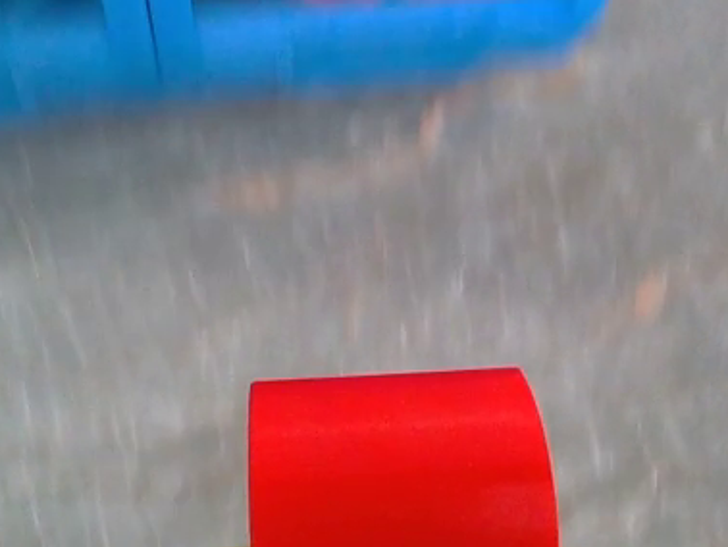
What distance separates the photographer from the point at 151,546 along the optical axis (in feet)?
0.833

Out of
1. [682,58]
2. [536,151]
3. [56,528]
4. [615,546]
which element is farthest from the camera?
[682,58]

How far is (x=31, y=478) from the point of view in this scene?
0.252m

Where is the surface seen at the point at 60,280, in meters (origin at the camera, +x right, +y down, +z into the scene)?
(-0.106, 0.003, 0.269)

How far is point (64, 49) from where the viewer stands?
0.229 metres

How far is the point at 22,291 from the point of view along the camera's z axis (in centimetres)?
26.6

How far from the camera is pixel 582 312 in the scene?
30.2 cm

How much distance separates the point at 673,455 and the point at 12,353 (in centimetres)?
25.0

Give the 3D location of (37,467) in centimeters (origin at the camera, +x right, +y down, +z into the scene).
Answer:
(-10.9, 6.5, 25.4)

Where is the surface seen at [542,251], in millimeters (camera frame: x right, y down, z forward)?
(72, -9, 305)

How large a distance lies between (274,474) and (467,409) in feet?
0.071

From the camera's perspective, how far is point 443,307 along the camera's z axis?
0.957ft

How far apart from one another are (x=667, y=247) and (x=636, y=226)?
0.016 m

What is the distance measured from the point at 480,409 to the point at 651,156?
0.276 metres

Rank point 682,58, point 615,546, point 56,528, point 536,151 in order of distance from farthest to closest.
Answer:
1. point 682,58
2. point 536,151
3. point 615,546
4. point 56,528

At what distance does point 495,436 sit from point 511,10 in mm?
214

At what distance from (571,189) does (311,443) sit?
259 millimetres

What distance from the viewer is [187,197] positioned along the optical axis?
0.284 m

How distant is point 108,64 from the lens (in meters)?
0.235

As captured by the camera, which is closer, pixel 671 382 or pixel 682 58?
pixel 671 382

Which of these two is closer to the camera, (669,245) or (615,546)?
(615,546)

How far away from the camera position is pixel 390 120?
306mm

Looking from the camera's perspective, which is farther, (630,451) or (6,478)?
(630,451)
